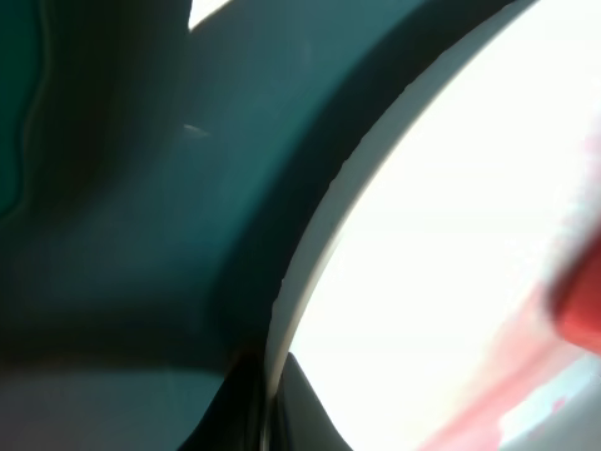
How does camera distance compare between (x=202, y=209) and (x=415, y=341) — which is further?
(x=415, y=341)

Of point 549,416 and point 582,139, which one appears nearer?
point 582,139

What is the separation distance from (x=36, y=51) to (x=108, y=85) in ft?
0.04

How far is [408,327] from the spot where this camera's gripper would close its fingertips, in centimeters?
4.4

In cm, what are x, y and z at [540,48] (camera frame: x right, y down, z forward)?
(5.4, -4.0, 9.6)

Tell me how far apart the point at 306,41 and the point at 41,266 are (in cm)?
6.3

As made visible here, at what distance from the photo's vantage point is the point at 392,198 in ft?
0.31

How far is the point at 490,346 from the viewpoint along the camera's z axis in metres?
0.13

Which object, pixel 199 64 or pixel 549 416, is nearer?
pixel 199 64

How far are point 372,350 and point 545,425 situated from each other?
0.11 metres

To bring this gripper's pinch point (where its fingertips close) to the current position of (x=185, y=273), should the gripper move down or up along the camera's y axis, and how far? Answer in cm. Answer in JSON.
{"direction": "up", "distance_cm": 2.4}

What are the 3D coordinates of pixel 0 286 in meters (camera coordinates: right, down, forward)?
(-0.054, 0.011, 0.069)

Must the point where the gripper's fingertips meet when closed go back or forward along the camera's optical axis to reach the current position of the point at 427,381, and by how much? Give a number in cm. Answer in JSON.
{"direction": "forward", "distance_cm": 3.3}

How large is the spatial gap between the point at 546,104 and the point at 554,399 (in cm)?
12.3

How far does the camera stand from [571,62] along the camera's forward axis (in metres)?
0.10

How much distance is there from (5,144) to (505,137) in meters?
0.10

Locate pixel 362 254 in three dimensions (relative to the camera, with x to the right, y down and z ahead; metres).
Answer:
(0.014, 0.007, 0.098)

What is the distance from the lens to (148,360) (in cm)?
8.8

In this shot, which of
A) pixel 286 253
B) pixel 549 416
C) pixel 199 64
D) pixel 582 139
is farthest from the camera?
pixel 549 416

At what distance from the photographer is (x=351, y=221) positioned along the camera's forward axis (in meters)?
0.09

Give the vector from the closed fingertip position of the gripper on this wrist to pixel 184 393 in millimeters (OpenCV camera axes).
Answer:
(-19, 7, 1)

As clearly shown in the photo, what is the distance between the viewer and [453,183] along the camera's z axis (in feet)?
0.33

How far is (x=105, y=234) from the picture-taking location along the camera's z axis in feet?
0.24

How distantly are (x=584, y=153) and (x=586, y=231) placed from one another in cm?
2.8

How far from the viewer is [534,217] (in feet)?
0.39

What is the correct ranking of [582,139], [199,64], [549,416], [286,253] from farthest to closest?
[549,416] → [582,139] → [286,253] → [199,64]

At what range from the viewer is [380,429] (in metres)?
0.13
